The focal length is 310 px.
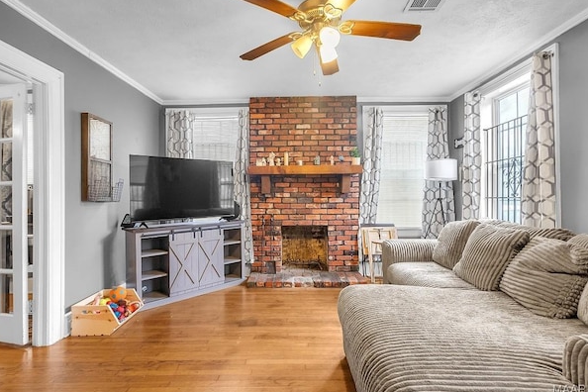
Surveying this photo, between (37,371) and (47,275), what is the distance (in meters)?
0.67

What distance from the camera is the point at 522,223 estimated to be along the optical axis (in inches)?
111

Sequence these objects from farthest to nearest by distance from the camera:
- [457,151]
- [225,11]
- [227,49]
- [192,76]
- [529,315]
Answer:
[457,151]
[192,76]
[227,49]
[225,11]
[529,315]

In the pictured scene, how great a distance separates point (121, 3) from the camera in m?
2.13

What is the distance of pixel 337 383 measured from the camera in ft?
6.24

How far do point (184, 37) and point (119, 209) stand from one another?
6.61ft

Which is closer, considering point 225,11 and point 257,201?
point 225,11

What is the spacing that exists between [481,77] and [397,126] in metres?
1.20

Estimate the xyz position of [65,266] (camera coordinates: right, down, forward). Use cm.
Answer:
(-189, 58, 263)

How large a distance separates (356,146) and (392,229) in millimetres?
1248

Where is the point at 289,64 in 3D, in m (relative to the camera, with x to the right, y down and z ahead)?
(-0.04, -1.34, 3.16)

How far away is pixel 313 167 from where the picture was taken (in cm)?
411

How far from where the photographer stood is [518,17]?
2300 millimetres

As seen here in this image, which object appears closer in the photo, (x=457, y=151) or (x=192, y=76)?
(x=192, y=76)

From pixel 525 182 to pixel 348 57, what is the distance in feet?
6.48

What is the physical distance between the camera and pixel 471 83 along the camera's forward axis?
3.74 metres

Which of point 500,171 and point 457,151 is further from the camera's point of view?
point 457,151

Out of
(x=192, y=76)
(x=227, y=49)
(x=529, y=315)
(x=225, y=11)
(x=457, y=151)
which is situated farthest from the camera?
(x=457, y=151)

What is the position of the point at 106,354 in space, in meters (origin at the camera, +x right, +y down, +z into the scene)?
(-1.36, 1.15, 2.31)

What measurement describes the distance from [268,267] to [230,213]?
90 centimetres

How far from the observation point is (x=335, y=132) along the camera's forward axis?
432 centimetres

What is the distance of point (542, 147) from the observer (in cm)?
254

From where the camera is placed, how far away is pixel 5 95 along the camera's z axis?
2427 millimetres
